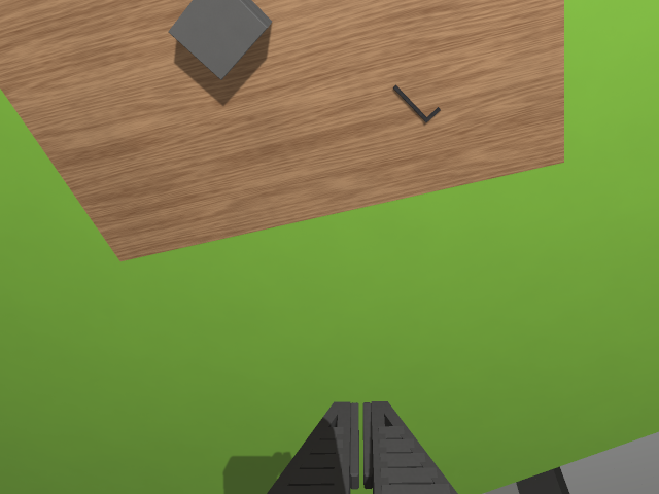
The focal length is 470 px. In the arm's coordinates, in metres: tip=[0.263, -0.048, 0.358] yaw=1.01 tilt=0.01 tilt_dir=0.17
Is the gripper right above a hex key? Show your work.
Hex key: pixel (414, 106)
Spot straight below the gripper: (355, 77)
Gap right in the picture ~ 0.047 m
Gap up in the picture ~ -0.022 m
Picture right, in the arm's axes = (cos(yaw), sin(yaw)) = (cos(1.01), sin(1.01)) = (0.532, 0.847)
Picture up, in the arm's axes = (-sin(yaw), cos(yaw)) = (-0.847, 0.532)
Move = gap right * picture right + gap up * picture up = 0.047 * (0.532, 0.847) + (-0.022) * (-0.847, 0.532) = (0.044, 0.028) m
New position = tip + move = (0.263, -0.048) + (0.044, 0.028) = (0.307, -0.020) m
Length of the move = sqrt(0.044**2 + 0.028**2) = 0.052 m
Lined up (within 0.02 m)? 0.052 >= 0.02, so no
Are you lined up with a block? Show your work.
Block: pixel (219, 31)
Spot straight below the gripper: (355, 77)
Gap right in the picture ~ -0.093 m
Gap up in the picture ~ 0.039 m
Picture right, in the arm's axes = (cos(yaw), sin(yaw)) = (cos(1.01), sin(1.01)) = (0.532, 0.847)
Picture up, in the arm's axes = (-sin(yaw), cos(yaw)) = (-0.847, 0.532)
Move = gap right * picture right + gap up * picture up = -0.093 * (0.532, 0.847) + 0.039 * (-0.847, 0.532) = (-0.083, -0.058) m
New position = tip + move = (0.263, -0.048) + (-0.083, -0.058) = (0.180, -0.106) m
Length of the move = sqrt((-0.083)**2 + (-0.058)**2) = 0.101 m
Lined up (within 0.02 m)? 0.101 >= 0.02, so no
